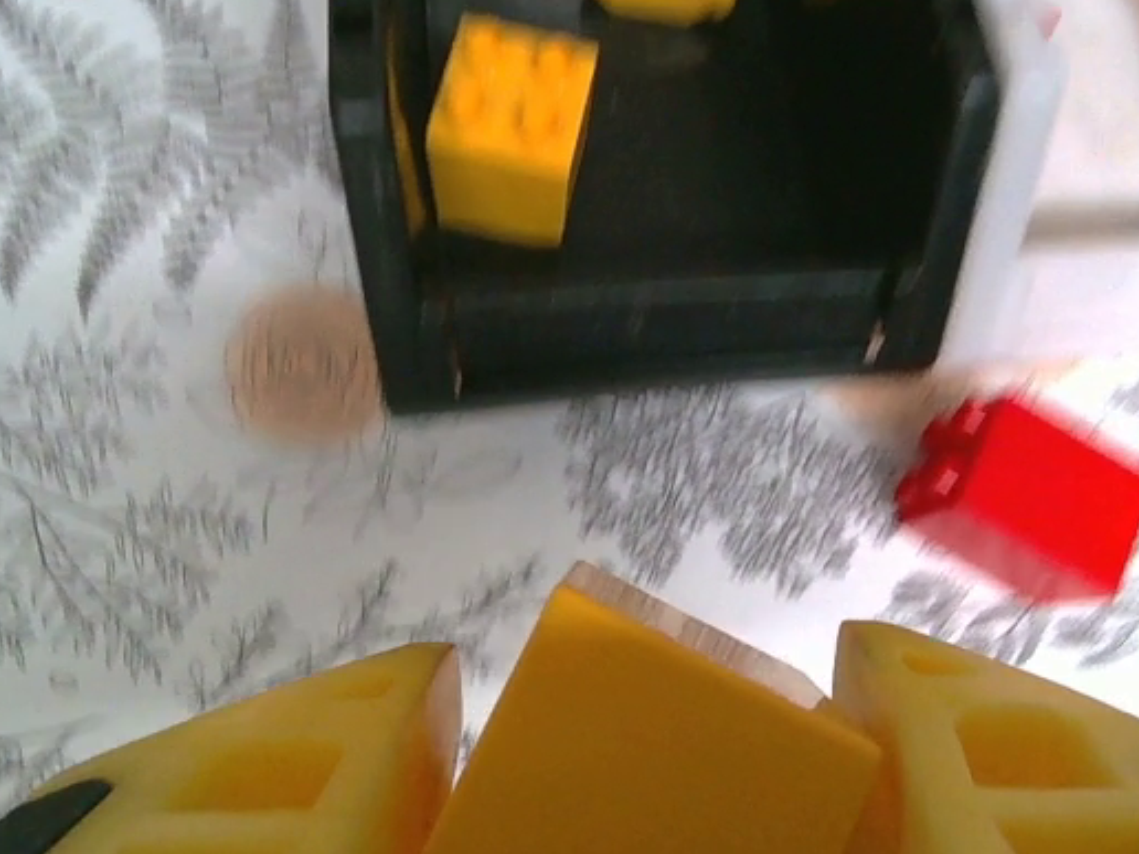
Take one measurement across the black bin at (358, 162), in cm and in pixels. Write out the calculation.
Physical size ≈ 13.1 cm
Opposite edges: (332, 122), (1047, 122)
Size in pixels = 1047 - 332 = 715 px
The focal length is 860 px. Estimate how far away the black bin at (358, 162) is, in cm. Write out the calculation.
Depth = focal length × physical size / size in pixels = 860 × 13.1 / 715 = 15.8 cm
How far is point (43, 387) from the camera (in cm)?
19.8
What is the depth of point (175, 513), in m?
0.19
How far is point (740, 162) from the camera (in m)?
0.23
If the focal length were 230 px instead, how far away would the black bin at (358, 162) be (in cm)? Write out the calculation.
Depth = focal length × physical size / size in pixels = 230 × 13.1 / 715 = 4.2 cm
